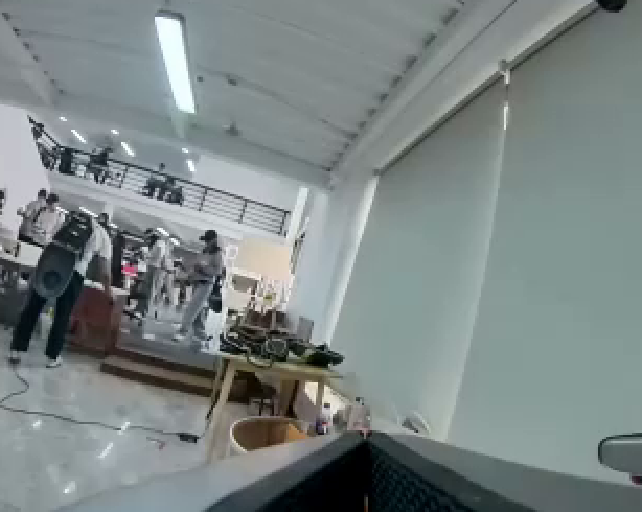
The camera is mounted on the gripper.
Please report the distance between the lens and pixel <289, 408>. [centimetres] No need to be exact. Estimated at 293 cm.
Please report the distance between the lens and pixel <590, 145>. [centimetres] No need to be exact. Estimated at 86 cm.
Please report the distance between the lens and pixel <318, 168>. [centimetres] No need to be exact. Estimated at 385 cm.
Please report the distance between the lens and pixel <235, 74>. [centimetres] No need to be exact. Estimated at 251 cm.
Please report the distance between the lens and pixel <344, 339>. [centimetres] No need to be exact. Estimated at 257 cm.
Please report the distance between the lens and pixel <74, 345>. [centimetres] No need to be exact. Estimated at 294 cm.
